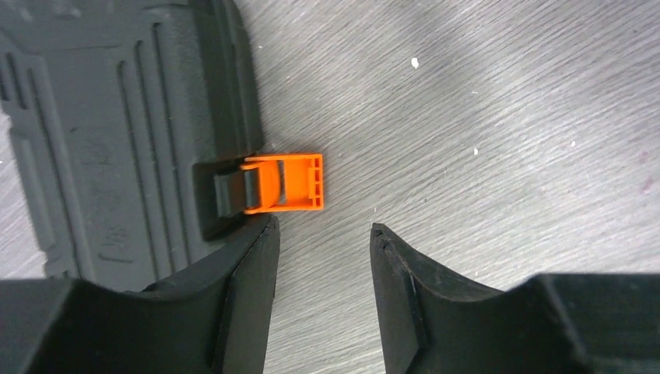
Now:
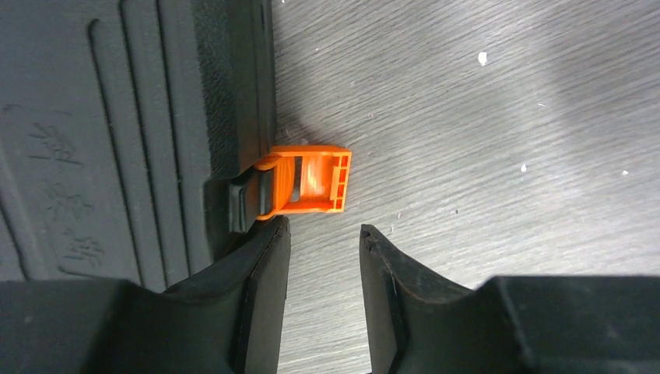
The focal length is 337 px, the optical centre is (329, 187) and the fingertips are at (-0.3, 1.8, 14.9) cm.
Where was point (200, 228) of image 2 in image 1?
[191, 207]
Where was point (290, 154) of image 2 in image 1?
[272, 158]
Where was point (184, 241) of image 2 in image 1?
[181, 220]
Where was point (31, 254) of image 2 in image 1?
[81, 244]
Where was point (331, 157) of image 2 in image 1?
[306, 160]
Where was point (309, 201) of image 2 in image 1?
[293, 202]
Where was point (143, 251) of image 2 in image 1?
[153, 232]
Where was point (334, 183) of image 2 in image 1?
[311, 182]
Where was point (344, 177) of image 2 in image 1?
[319, 176]
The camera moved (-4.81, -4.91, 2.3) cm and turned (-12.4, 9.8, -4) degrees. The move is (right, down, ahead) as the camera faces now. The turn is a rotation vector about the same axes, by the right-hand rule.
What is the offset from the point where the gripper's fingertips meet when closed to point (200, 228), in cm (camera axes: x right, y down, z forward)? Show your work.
Match in image 1: (191, 207)
Lens distortion: small
With the camera's turn undone = (191, 207) rotated by (12.4, -9.8, 4) degrees = (117, 119)
Parallax in y = 119 − 228 = -109 px
Pixels from centre = 119 − 187 = -68 px
Depth = (focal length × move down − pixels from centre × move ahead) ÷ parallax = (337 × (-4.91) − (-68) × 2.3) ÷ (-109) = (-1654.67 − (-156.4)) ÷ (-109) = -1498.27 ÷ (-109) = 13.7 cm
Right of the camera = (x − centre x) × depth ÷ focal length = (200 − 329) × 13.7 ÷ 337 = -5.2 cm
Down from the camera = (y − centre y) × depth ÷ focal length = (228 − 187) × 13.7 ÷ 337 = 1.7 cm
Offset = (right, down, depth) − fingertips = (-5.2, 1.7, 13.7) − (-0.3, 1.8, 14.9) = (-4.9, -0.1, -1.2) cm
Between the fingers? maybe
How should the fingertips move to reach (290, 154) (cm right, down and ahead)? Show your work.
Match in image 1: (272, 158)
Lens distortion: small
With the camera's turn undone = (272, 158) rotated by (12.4, -9.8, 4) degrees = (211, 72)
Parallax in y = 72 − 154 = -82 px
Pixels from centre = 72 − 187 = -115 px
Depth = (focal length × move down − pixels from centre × move ahead) ÷ parallax = (337 × (-4.91) − (-115) × 2.3) ÷ (-82) = (-1654.67 − (-264.5)) ÷ (-82) = -1390.17 ÷ (-82) = 17.0 cm
Right of the camera = (x − centre x) × depth ÷ focal length = (290 − 329) × 17.0 ÷ 337 = -2.0 cm
Down from the camera = (y − centre y) × depth ÷ focal length = (154 − 187) × 17.0 ÷ 337 = -1.7 cm
Offset = (right, down, depth) − fingertips = (-2.0, -1.7, 17.0) − (-0.3, 1.8, 14.9) = (-1.7, -3.5, 2.1) cm
Between the fingers? no
